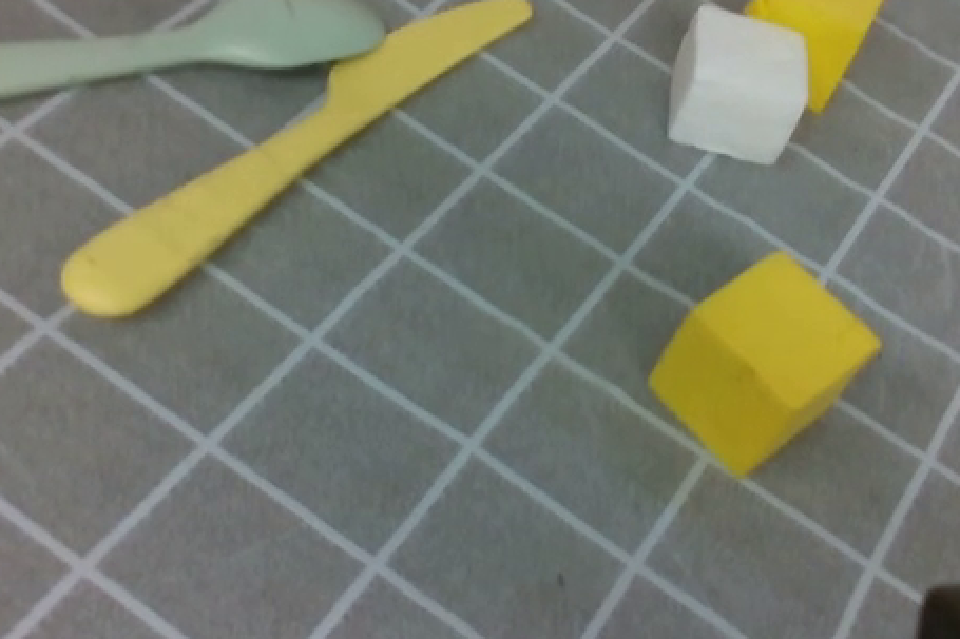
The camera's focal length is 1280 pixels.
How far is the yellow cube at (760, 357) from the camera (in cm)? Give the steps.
Real size ≈ 4.9 cm
Endpoints: (688, 430), (827, 291)
Apparent size = sqrt((827 - 688)^2 + (430 - 291)^2) = 197 px
Depth = focal length * real size / apparent size = 1280 * 4.9 / 197 = 31.8 cm
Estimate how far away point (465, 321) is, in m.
0.335
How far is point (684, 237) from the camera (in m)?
0.369
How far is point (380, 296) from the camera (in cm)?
33.3
